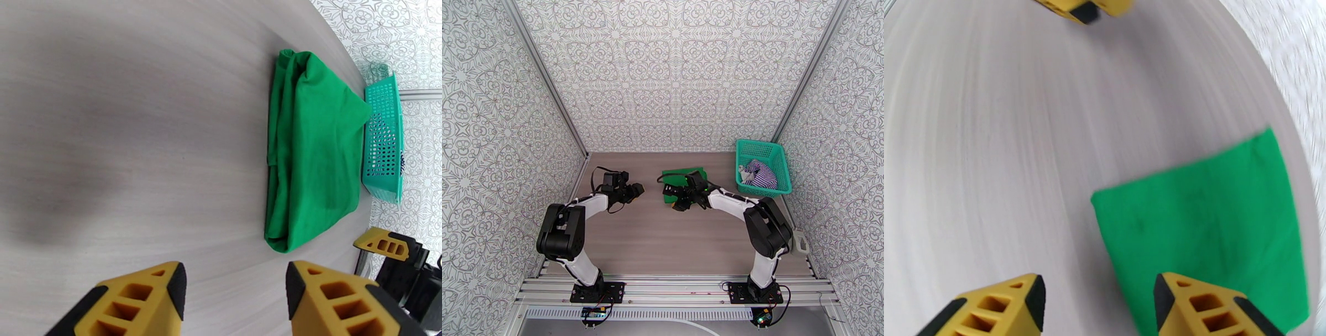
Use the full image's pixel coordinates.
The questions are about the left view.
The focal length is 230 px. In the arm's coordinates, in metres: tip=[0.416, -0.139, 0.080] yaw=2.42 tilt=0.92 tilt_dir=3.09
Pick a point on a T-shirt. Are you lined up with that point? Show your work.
T-shirt: pixel (314, 144)
Going straight down, the gripper lands at: (153, 242)
Error right in the picture ~ 0.182 m
Error up in the picture ~ 0.079 m
Picture right, in the arm's axes = (cos(yaw), sin(yaw)) = (cos(2.42), sin(2.42)) = (-0.751, 0.661)
Picture up, in the arm's axes = (-sin(yaw), cos(yaw)) = (-0.661, -0.751)
Move = error right * picture right + error up * picture up = 0.182 * (-0.751, 0.661) + 0.079 * (-0.661, -0.751) = (-0.189, 0.061) m
Target = tip + move = (0.416, -0.139) + (-0.189, 0.061) = (0.227, -0.078) m
Length of the move = sqrt((-0.189)**2 + 0.061**2) = 0.199 m
Lined up (within 0.02 m)? 0.199 >= 0.02, so no
